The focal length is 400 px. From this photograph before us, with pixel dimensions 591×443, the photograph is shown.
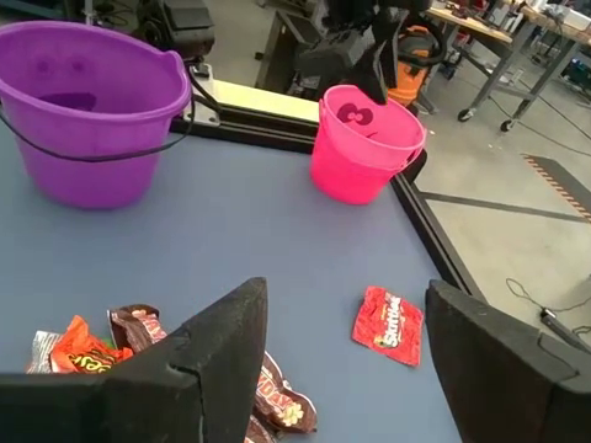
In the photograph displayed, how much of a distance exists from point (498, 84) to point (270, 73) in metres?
2.278

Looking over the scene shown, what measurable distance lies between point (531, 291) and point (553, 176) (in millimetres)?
1774

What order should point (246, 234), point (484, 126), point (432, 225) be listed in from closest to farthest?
point (246, 234) → point (432, 225) → point (484, 126)

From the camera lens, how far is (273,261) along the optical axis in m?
0.441

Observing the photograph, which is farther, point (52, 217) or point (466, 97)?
point (466, 97)

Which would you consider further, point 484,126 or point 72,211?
point 484,126

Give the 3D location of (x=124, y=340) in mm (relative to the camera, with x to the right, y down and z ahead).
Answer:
(-130, 91, 308)

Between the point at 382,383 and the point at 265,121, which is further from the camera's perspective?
the point at 265,121

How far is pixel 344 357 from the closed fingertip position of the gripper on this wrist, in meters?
0.296

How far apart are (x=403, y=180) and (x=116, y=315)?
46.8cm

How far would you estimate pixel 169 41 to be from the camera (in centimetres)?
45.5

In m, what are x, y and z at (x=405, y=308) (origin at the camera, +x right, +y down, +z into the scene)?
(0.123, 0.097, 0.437)

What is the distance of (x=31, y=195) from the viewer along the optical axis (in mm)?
400

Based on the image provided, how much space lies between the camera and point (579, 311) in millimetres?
2005

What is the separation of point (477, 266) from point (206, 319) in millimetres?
2159

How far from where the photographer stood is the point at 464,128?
11.133ft

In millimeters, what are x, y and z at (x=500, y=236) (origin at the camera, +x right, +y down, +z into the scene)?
(1213, 92, 2294)

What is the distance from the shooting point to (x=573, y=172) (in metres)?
3.494

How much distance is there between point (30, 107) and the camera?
0.298m

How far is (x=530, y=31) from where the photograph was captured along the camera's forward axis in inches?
123.35

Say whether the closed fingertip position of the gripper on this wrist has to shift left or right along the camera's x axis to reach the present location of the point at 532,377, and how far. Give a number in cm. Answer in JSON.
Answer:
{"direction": "right", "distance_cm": 2.3}

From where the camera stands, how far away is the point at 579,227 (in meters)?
2.740

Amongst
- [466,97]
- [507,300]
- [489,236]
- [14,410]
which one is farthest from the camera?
[466,97]

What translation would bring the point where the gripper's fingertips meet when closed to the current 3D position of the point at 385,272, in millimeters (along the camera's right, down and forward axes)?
(98, 44, 382)

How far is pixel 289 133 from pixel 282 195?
0.456 feet

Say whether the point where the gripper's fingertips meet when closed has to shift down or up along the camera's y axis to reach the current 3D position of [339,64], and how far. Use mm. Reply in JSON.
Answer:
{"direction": "up", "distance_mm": 155}

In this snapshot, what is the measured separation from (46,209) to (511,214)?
8.865 feet
